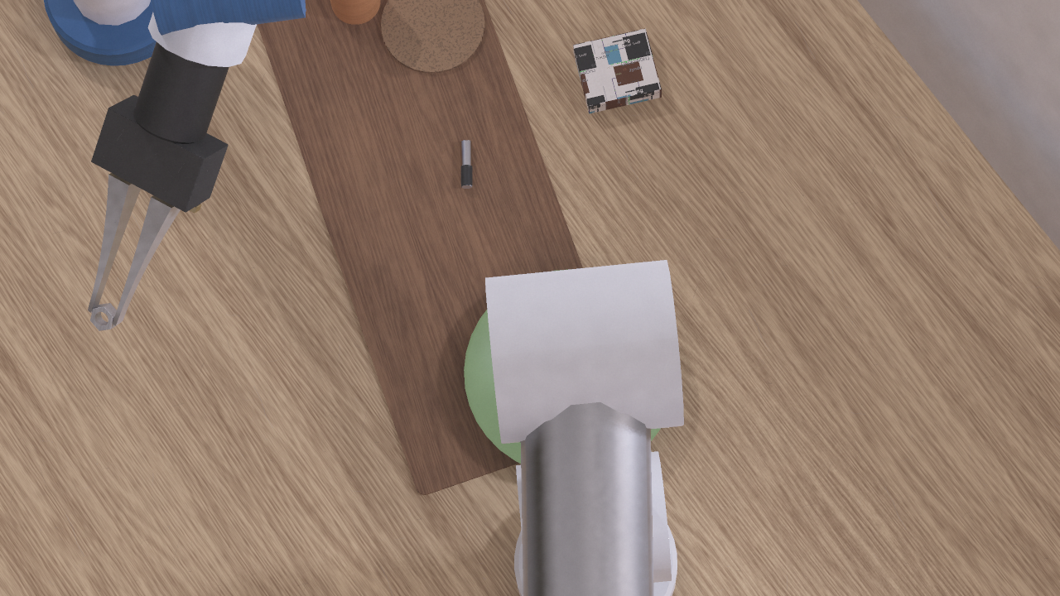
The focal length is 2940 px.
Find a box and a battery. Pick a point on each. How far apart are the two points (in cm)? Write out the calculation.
Box: pixel (617, 70), depth ≈ 269.1 cm
Battery: pixel (466, 164), depth ≈ 267.7 cm
Gap in the image plane ≈ 16.2 cm
Depth gap = 269.1 − 267.7 = 1.4 cm
Distance = √(gap in the image plane² + depth gap²) = √(16.2² + 1.4²) = 16.3 cm
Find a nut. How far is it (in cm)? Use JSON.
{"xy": [98, 319], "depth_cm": 236.1}
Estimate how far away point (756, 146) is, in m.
2.69
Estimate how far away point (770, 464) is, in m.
2.60
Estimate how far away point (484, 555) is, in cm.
258.2
